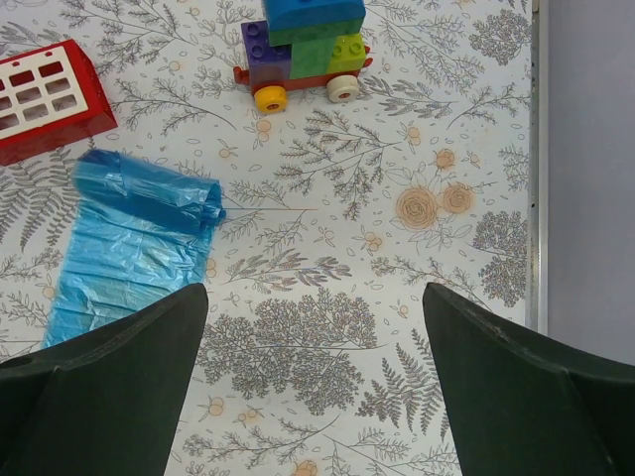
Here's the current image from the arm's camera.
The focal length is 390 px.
<question>If the red toy block at (54, 103) and the multicoloured toy-brick car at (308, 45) were packed in a box in reverse order from how the photo shows them, which side would the multicoloured toy-brick car be on, right or left?
A) right
B) left</question>
<answer>B</answer>
<question>To move the red toy block at (54, 103) farther from the frame's centre, would a left or right pan of the camera help?
A) right
B) left</question>
<answer>A</answer>
